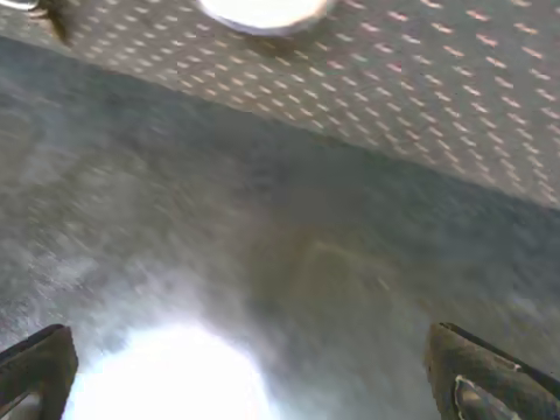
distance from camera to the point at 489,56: 23.1 centimetres.
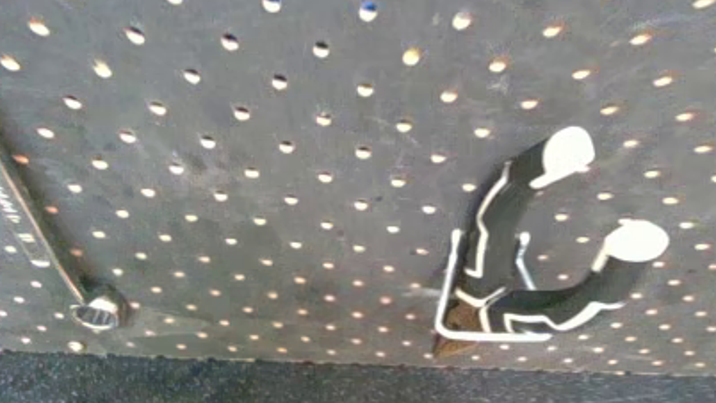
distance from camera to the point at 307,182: 21.2 centimetres.
